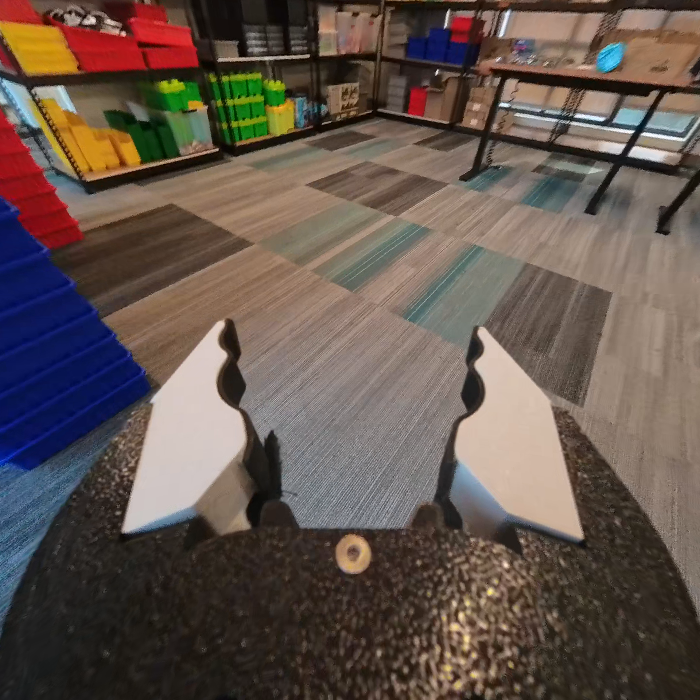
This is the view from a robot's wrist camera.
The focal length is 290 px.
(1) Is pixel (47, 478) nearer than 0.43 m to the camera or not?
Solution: No.
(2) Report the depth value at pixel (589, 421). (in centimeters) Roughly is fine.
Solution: 105 cm.
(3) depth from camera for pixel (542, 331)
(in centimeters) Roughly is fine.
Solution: 136 cm.
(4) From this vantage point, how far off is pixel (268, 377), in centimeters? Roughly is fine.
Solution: 114 cm.
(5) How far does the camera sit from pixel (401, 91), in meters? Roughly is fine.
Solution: 4.08 m.
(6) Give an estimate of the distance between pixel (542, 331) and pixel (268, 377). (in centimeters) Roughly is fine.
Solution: 124 cm.
